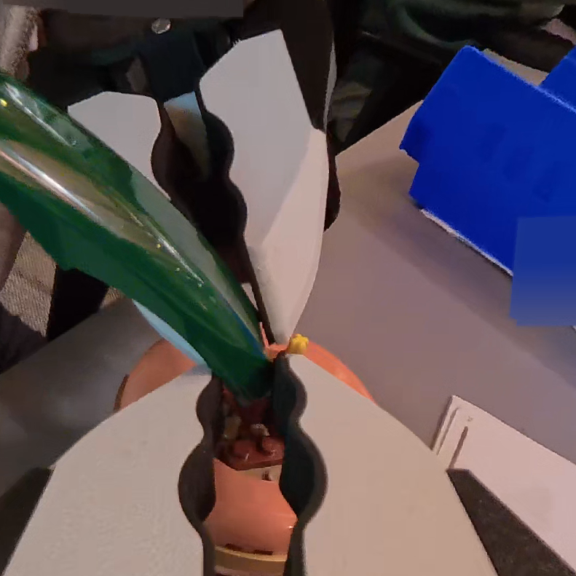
**Question:** Pick the farther one: the point at (x=99, y=88) or the point at (x=132, y=443).
**Answer:** The point at (x=99, y=88).

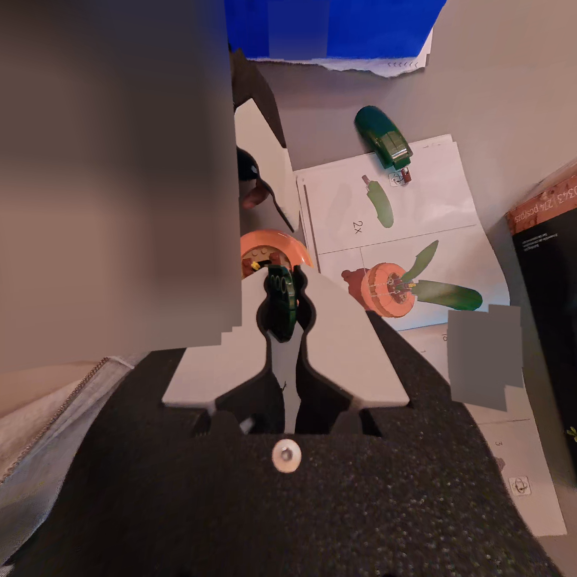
**Question:** Pick the farther one: the point at (x=491, y=112) or the point at (x=568, y=456).
**Answer:** The point at (x=491, y=112).

